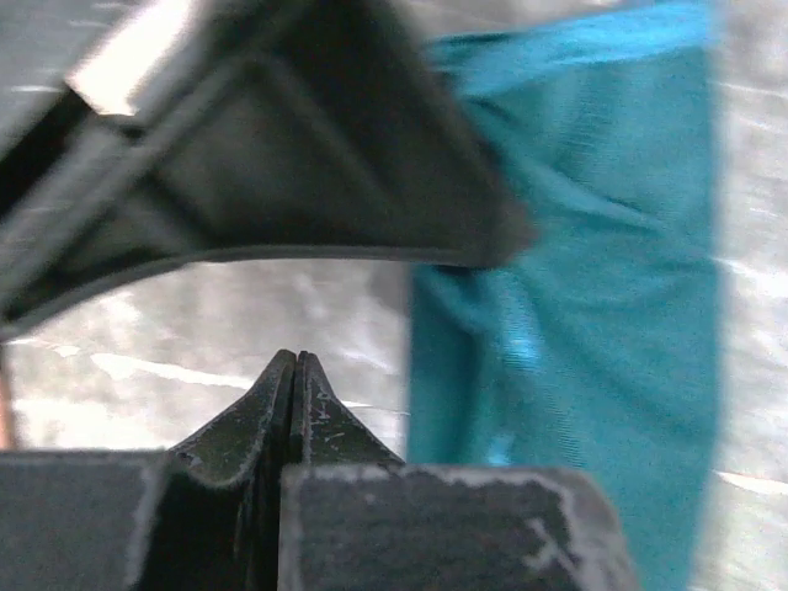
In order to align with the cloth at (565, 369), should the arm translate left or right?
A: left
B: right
B
